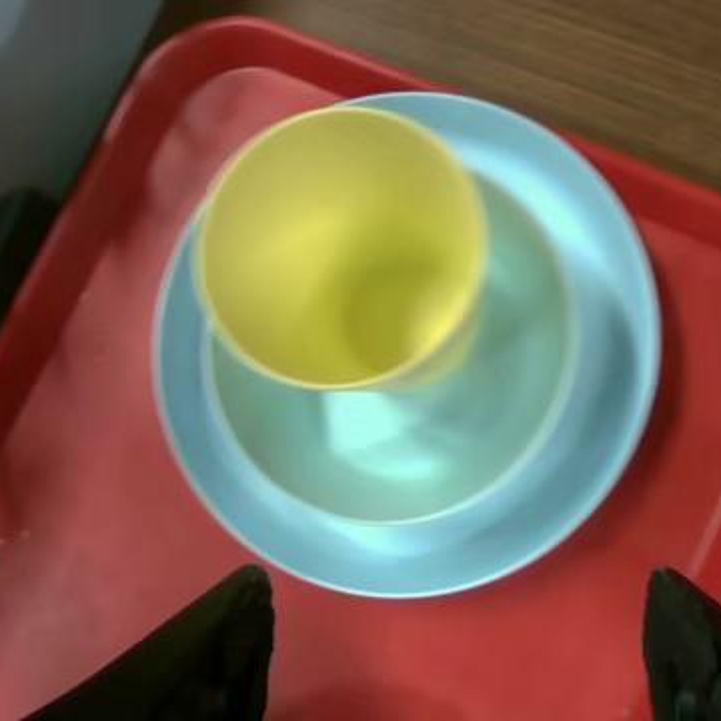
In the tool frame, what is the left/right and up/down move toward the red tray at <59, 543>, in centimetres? Move the gripper 16.2 cm left and 10.6 cm down.
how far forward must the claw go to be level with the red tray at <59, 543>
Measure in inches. About 5.3 in along the axis.
